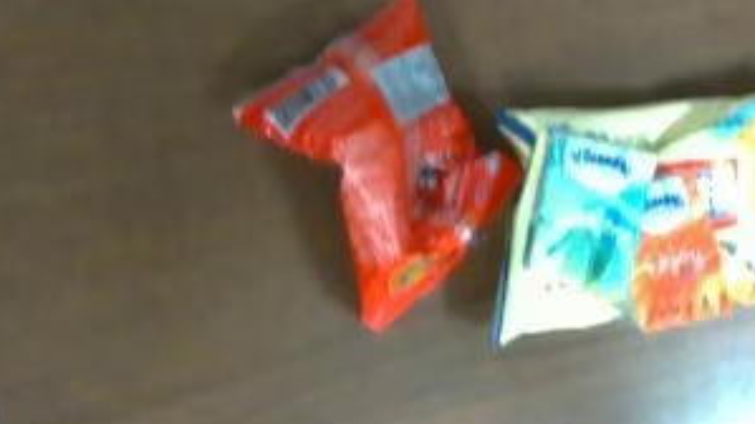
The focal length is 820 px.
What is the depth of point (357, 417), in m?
0.432
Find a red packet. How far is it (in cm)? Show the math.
Position in the image: (357, 112)
Edge pixels: (322, 53), (456, 264)
Size in the image = √((456 − 322)² + (264 − 53)²) = 250 px
Physical size ≈ 13.0 cm
Depth = focal length × physical size / size in the image = 820 × 13.0 / 250 = 42.6 cm
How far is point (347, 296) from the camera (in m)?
0.441
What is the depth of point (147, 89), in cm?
43.0
